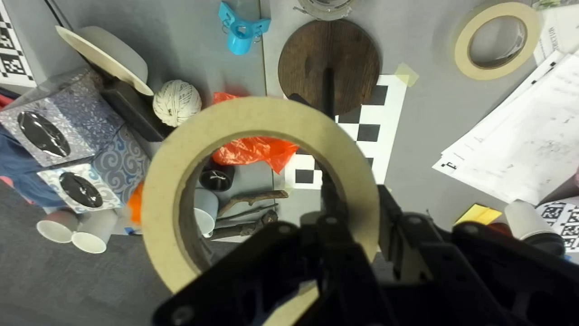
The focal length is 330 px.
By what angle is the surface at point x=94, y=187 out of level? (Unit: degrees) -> 1
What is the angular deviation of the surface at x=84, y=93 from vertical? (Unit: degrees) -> 3
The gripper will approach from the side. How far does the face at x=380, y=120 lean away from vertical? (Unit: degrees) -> 89
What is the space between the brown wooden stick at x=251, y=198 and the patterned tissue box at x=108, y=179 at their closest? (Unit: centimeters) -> 19
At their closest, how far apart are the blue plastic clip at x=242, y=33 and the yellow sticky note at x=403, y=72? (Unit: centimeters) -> 23
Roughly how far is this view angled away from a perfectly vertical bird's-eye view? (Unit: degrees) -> 39
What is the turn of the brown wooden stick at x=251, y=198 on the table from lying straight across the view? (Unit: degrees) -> 23
